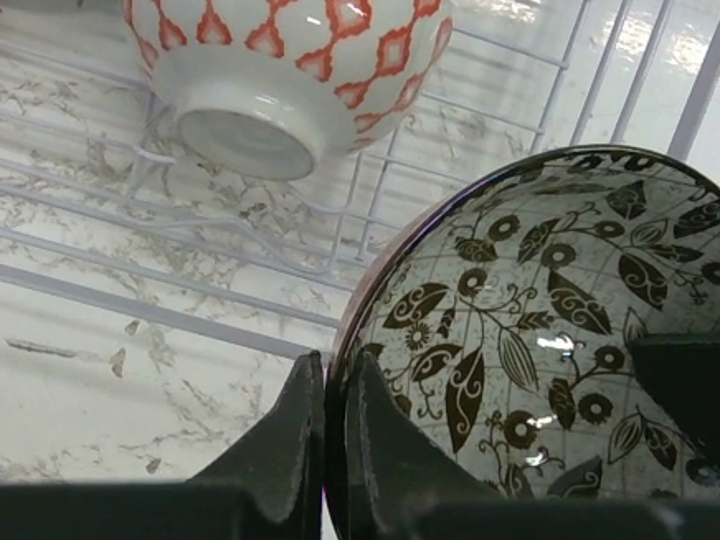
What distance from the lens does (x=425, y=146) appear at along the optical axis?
31.3 centimetres

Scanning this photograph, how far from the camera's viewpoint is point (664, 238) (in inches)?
6.53

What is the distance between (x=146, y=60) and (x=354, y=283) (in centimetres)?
15.6

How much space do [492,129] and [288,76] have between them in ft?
0.490

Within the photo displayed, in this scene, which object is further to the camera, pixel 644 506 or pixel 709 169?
pixel 709 169

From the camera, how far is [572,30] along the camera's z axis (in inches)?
11.95

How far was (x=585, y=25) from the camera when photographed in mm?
303

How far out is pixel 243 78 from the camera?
0.191m

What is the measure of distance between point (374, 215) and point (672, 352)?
17.5 cm

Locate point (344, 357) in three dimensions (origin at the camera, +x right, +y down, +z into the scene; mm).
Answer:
(-3, 17, 127)

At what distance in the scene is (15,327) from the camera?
32.5 cm

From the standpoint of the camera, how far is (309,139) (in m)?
0.205

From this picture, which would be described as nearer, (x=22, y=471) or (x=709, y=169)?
(x=709, y=169)

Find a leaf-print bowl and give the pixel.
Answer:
(554, 314)

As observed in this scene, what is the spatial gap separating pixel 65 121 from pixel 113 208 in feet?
0.150

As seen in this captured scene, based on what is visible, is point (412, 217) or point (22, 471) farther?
point (22, 471)

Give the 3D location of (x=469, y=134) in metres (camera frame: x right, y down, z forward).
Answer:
(0.052, -0.065, 0.313)

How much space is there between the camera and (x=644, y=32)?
1.003 ft
